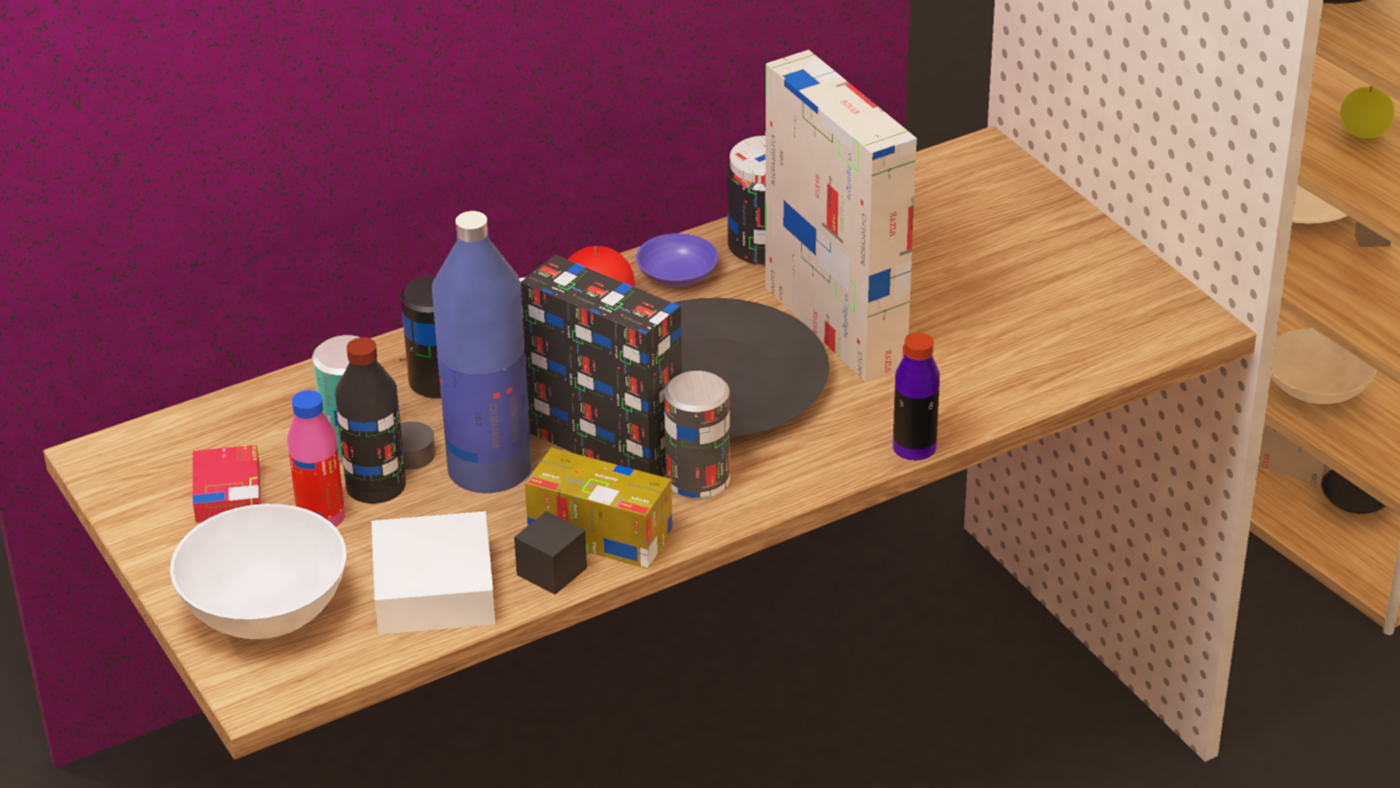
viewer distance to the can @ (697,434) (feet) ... 9.4
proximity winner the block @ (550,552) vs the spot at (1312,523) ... block @ (550,552)
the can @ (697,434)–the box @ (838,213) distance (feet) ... 1.0
